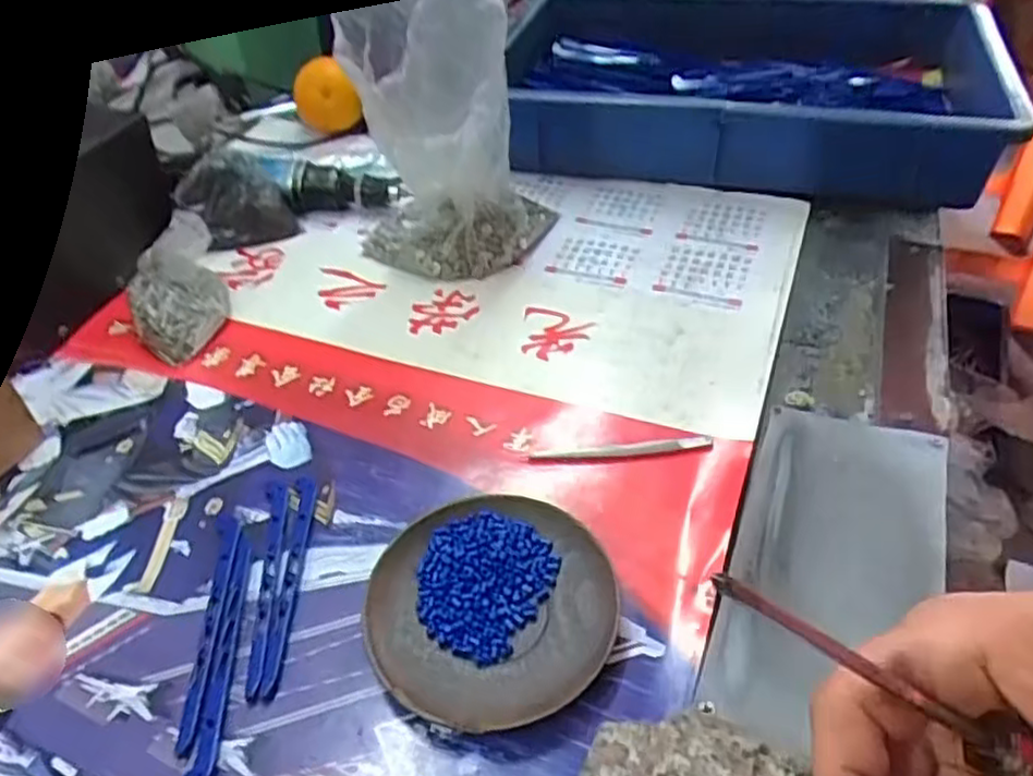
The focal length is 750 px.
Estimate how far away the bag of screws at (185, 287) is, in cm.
51.1
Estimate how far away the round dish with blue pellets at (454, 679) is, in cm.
35.2
